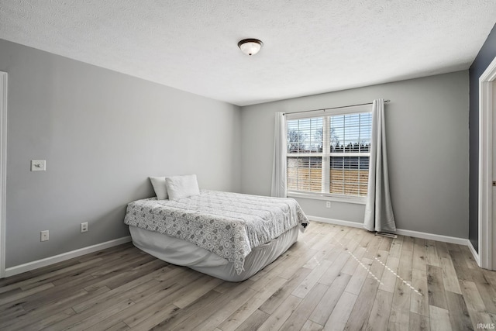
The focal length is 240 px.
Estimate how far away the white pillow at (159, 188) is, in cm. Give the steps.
Opposite edges: (158, 176), (158, 199)
True size ≈ 35.3 cm
Apparent size = 199 − 176 = 23 px
Depth = focal length × true size ÷ apparent size = 240 × 35.3 ÷ 23 = 368.3 cm
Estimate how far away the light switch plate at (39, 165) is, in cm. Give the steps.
Opposite edges: (30, 165), (46, 165)
True size ≈ 17.4 cm
Apparent size = 46 − 30 = 16 px
Depth = focal length × true size ÷ apparent size = 240 × 17.4 ÷ 16 = 261.0 cm
